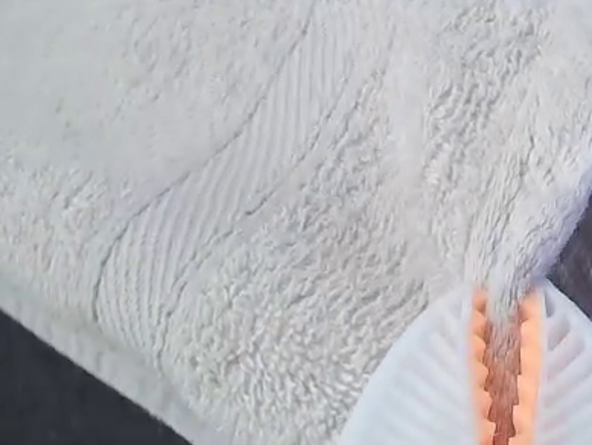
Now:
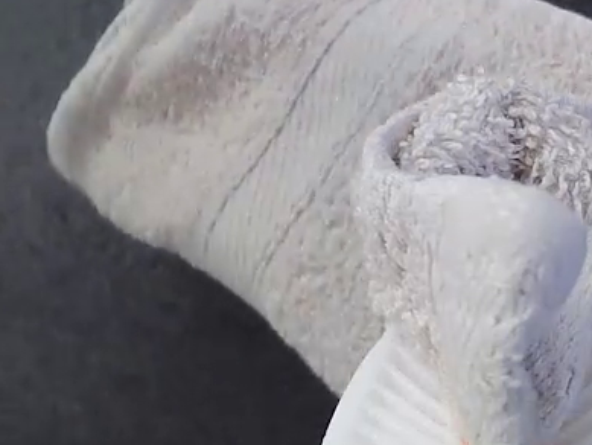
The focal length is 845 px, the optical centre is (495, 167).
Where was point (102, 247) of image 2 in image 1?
out of view
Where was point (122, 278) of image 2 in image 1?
out of view
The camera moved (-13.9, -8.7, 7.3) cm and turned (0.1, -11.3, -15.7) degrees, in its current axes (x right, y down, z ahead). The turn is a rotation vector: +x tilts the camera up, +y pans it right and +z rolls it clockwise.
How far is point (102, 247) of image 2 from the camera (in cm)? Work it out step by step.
Same point in image 1: out of view, so can't triangulate
Depth by eye ≈ 25.5 cm
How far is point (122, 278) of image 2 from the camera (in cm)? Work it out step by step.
Same point in image 1: out of view, so can't triangulate
Depth by eye ≈ 24.9 cm
